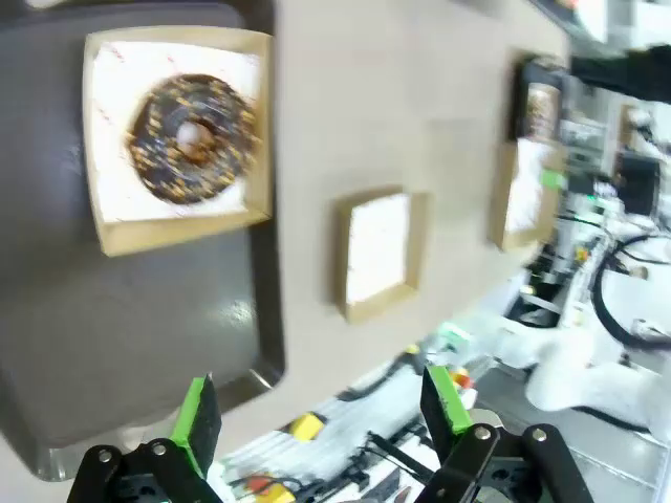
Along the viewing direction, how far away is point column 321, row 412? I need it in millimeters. 751 mm, roughly.
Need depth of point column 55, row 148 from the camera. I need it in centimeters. 20.3 cm or so.
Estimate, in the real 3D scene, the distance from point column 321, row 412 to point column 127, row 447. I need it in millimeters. 503 mm
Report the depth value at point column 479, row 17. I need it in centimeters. The depth is 46.0 cm.
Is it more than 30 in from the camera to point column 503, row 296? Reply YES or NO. YES
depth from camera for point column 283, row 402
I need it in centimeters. It's 44.7 cm away.
